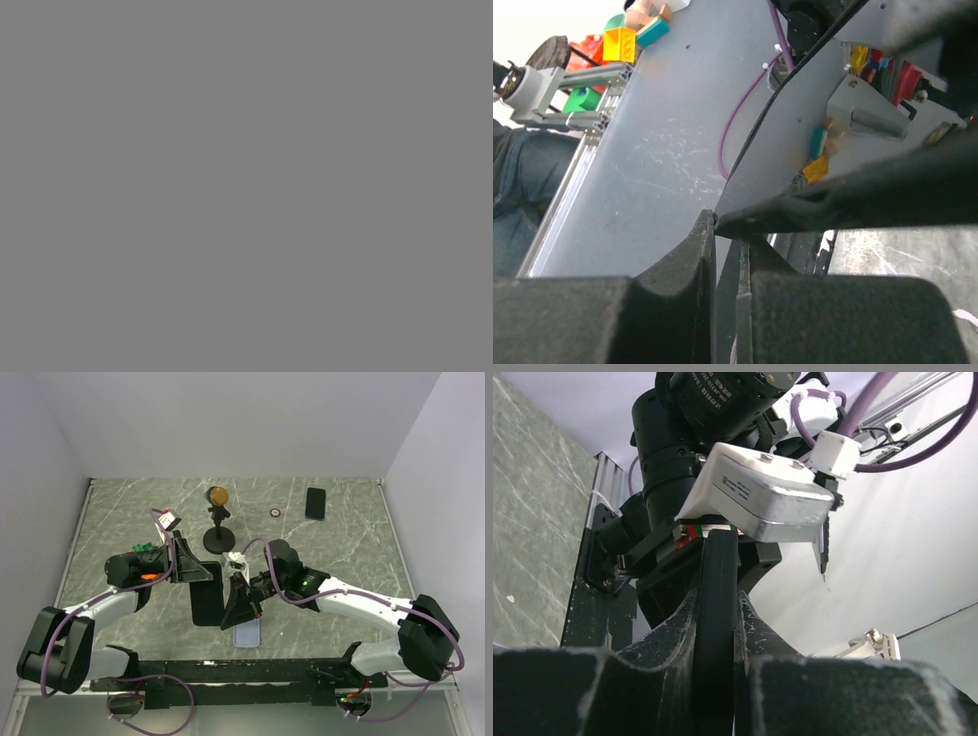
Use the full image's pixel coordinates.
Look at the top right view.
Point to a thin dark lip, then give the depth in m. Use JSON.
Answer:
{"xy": [752, 219], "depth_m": 0.105}

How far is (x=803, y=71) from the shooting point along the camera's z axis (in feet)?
0.445

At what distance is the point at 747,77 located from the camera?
48.8 cm

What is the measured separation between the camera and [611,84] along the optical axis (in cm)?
71.8

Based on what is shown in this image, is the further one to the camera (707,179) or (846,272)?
(707,179)

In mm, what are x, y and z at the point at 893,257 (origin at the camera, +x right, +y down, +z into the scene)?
(144, 68, 295)

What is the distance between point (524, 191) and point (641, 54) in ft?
1.875

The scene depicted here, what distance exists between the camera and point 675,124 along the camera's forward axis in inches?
21.33

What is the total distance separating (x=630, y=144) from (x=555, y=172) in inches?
18.28

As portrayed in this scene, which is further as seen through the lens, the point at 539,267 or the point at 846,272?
the point at 539,267

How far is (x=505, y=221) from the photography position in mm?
948

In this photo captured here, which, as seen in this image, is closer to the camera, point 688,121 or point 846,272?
point 846,272

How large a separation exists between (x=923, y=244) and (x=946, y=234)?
0.021 meters

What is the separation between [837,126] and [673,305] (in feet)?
0.345

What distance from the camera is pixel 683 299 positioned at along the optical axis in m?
0.064

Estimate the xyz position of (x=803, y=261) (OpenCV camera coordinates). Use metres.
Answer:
(0.071, 0.083, 0.338)

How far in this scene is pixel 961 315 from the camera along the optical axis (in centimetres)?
3.0

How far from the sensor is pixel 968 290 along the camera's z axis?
25.5cm
